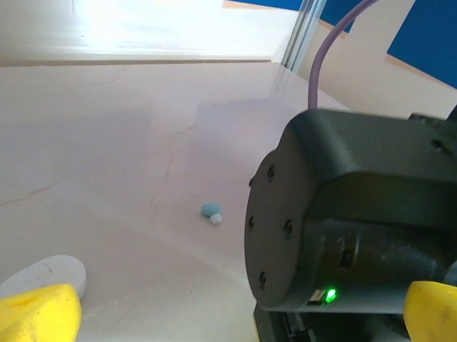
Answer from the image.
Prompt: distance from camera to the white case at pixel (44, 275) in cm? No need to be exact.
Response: 23 cm.

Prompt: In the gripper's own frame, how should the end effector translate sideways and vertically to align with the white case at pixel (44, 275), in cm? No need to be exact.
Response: 14 cm left and 9 cm down.

